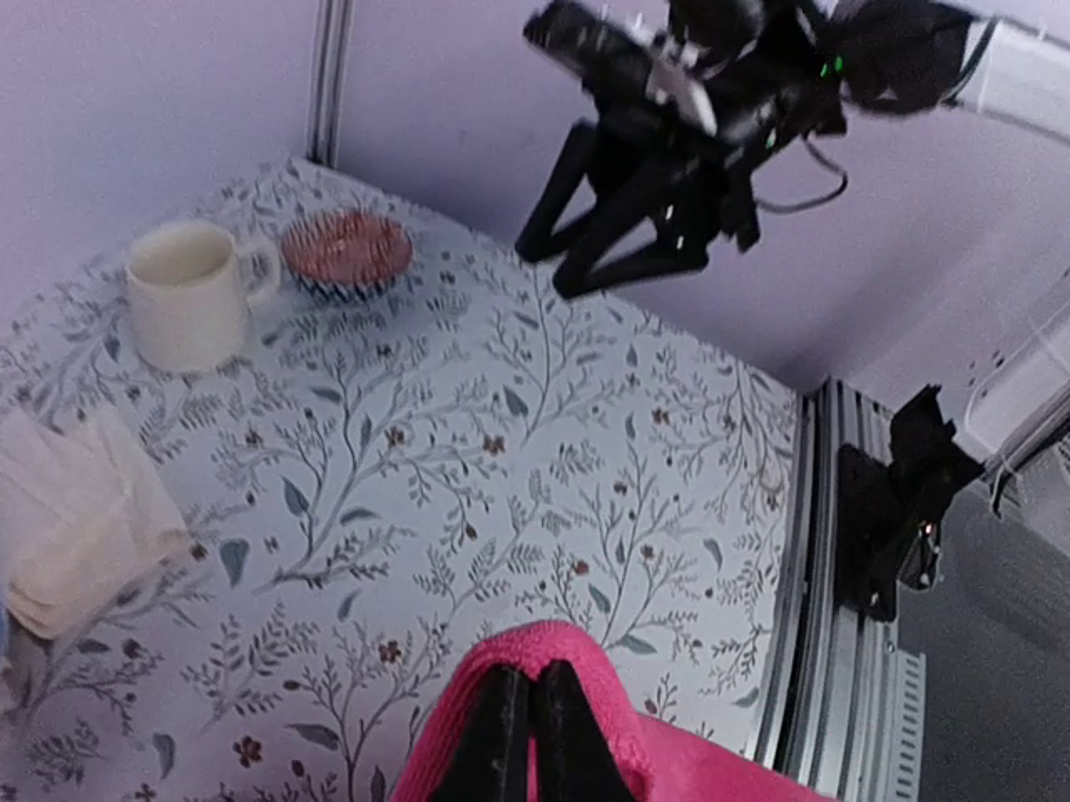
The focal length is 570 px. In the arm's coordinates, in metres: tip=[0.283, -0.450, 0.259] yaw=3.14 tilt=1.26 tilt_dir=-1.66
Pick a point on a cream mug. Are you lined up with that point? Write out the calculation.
Cream mug: at (191, 301)
Going straight down, the gripper lands at: (417, 795)
Error right in the picture ≈ -0.209 m
Error up in the picture ≈ 0.269 m
Picture right, in the arm's axes = (cos(yaw), sin(yaw)) = (cos(3.14), sin(3.14)) = (-1.000, 0.002)
Picture up, in the arm's axes = (-sin(yaw), cos(yaw)) = (-0.002, -1.000)
Move = error right × picture right + error up × picture up = -0.209 × (-1.000, 0.002) + 0.269 × (-0.002, -1.000) = (0.208, -0.269) m
New position = tip + move = (0.283, -0.450) + (0.208, -0.269) = (0.491, -0.719) m
Length of the move = √(0.208² + (-0.269)²) = 0.340 m
Lined up (within 0.02 m)? 0.340 ≥ 0.02, so no
